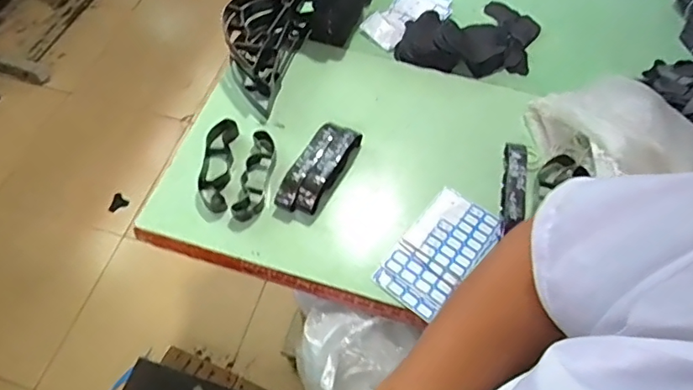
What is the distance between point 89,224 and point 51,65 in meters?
0.715

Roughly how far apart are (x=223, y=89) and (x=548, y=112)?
0.631 metres

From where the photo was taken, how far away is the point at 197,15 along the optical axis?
7.141ft

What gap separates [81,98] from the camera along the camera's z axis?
1998 mm

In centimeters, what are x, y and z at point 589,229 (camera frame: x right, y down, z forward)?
(15.1, 2.2, 32.5)

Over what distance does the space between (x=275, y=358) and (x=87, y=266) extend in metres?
0.679

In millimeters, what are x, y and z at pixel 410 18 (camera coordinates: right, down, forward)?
(142, -392, 1163)

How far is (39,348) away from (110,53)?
45.52 inches

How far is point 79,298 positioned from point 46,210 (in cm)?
38.6

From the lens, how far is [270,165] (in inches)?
37.62

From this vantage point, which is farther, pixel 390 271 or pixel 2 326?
pixel 2 326

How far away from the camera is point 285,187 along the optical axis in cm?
88.9

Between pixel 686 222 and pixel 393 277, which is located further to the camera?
pixel 393 277

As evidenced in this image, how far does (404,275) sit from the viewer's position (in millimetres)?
856

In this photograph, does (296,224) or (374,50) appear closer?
(296,224)

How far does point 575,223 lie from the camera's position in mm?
338

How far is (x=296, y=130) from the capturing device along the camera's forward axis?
998 mm

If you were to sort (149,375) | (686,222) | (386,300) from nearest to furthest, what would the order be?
(686,222) < (386,300) < (149,375)

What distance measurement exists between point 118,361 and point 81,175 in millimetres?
686

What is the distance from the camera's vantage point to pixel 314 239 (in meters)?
0.905

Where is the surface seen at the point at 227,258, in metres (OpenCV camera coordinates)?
(-0.201, 0.107, 0.883)

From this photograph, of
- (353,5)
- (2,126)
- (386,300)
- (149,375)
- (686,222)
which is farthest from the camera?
(2,126)

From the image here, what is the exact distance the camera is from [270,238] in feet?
2.937
